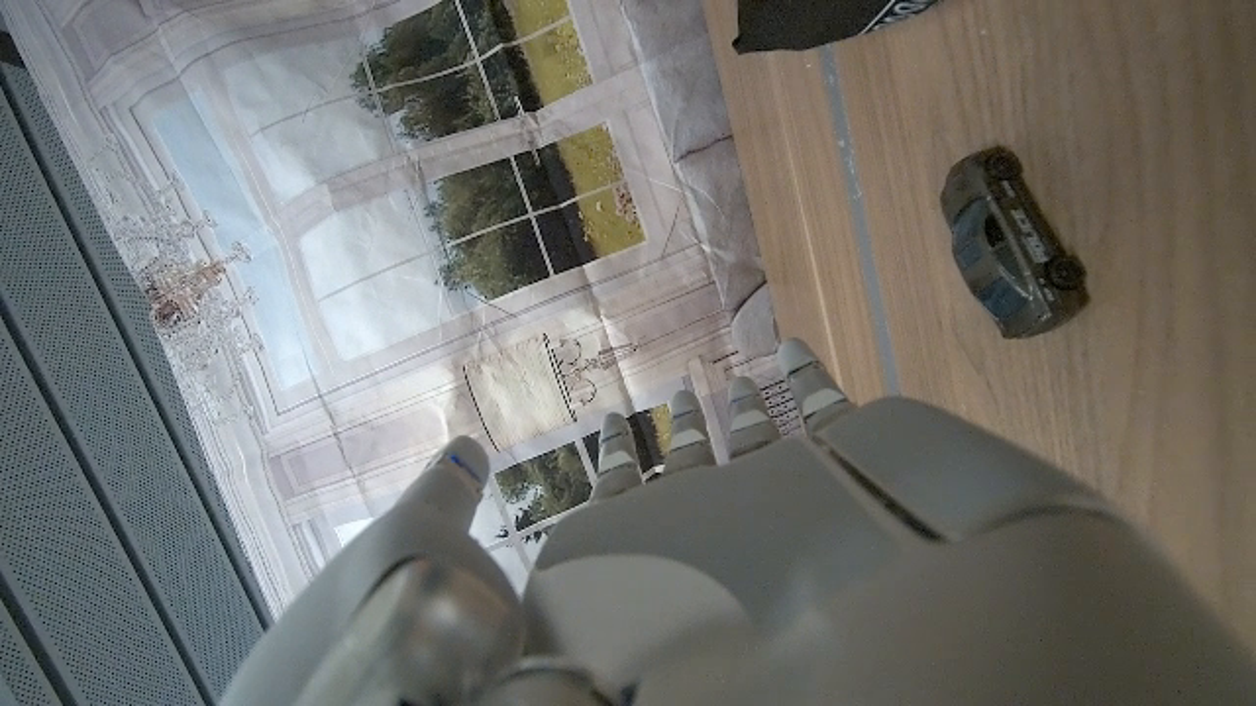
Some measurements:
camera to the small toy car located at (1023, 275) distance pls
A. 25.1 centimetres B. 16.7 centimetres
B
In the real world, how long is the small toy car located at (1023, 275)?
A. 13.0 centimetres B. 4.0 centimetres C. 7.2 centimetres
C
